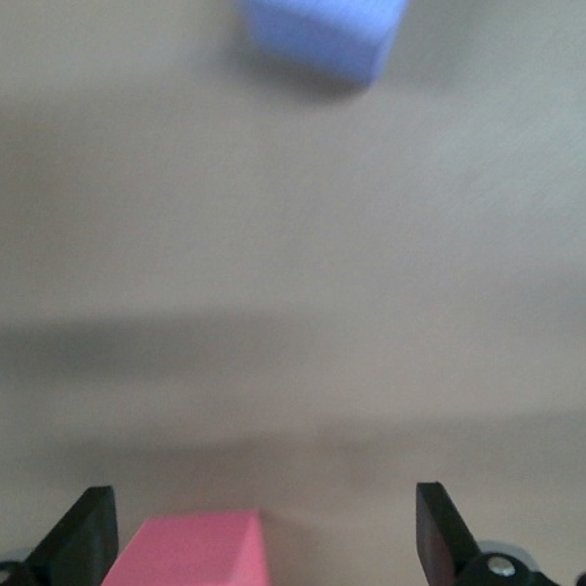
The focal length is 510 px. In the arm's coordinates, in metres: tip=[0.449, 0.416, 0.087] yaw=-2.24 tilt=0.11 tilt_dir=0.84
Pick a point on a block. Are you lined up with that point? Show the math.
Block: pixel (198, 565)
Spot straight below the gripper: (298, 406)
Error right in the picture ≈ -0.035 m
Error up in the picture ≈ -0.049 m
Picture right, in the arm's axes = (cos(yaw), sin(yaw)) = (cos(-2.24), sin(-2.24)) = (-0.620, -0.784)
Picture up, in the arm's axes = (-sin(yaw), cos(yaw)) = (0.784, -0.620)
Move = error right · picture right + error up · picture up = -0.035 · (-0.620, -0.784) + (-0.049) · (0.784, -0.620) = (-0.017, 0.058) m
Goal = tip + move = (0.449, 0.416) + (-0.017, 0.058) = (0.432, 0.474) m
Distance to move = √((-0.017)² + 0.058²) = 0.060 m
Lined up (within 0.02 m)? 0.060 ≥ 0.02, so no
